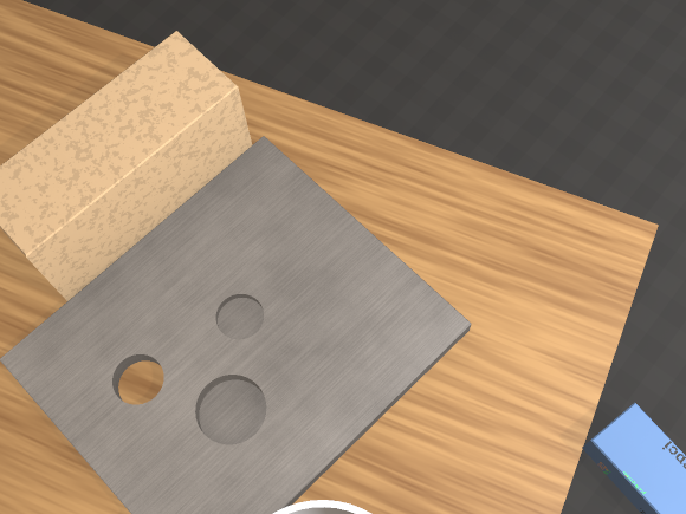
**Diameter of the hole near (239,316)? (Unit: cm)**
Approx. 3cm

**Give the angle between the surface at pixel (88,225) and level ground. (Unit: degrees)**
Approx. 90 deg

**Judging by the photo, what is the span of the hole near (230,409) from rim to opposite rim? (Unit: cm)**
Approx. 4cm

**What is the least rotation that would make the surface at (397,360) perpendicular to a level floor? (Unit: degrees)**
Approx. 90 deg

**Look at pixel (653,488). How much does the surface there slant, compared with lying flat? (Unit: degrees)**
Approx. 0 deg

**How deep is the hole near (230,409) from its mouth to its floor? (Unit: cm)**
Approx. 1cm

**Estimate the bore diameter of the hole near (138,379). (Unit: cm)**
Approx. 3cm

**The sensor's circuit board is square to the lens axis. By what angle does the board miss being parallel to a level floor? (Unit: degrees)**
Approx. 23 deg

